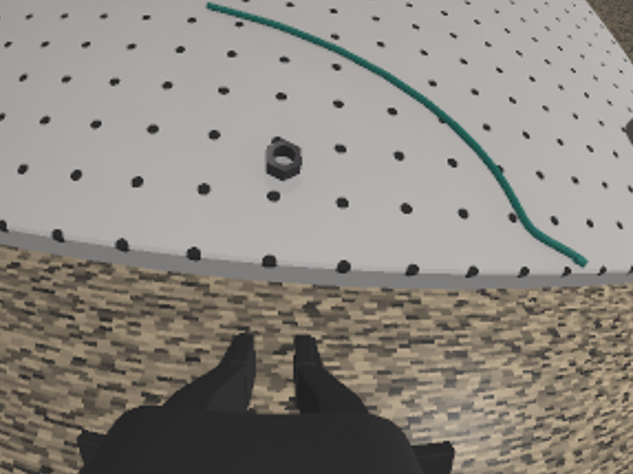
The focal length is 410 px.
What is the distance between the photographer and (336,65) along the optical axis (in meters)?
0.275

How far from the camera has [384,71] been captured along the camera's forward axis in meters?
0.273

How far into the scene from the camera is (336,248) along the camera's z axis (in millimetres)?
212

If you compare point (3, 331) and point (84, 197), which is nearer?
point (84, 197)

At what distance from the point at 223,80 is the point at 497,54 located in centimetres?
25.3

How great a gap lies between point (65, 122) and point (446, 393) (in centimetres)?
118.0

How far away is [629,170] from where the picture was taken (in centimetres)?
29.4

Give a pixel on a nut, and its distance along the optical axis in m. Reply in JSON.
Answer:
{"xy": [283, 153], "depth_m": 0.228}

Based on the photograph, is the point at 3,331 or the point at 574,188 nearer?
the point at 574,188

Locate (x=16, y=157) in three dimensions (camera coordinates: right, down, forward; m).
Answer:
(-0.181, -0.041, 0.196)

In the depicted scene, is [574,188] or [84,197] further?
[574,188]

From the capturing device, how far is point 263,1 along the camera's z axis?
298 millimetres

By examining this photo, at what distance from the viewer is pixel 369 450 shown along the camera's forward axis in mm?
72

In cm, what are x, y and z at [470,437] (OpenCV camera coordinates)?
(45.1, 60.9, 106.3)

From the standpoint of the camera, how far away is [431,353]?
1.163 metres

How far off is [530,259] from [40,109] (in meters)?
0.327

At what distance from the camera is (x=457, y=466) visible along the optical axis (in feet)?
3.346

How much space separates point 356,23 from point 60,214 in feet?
0.871
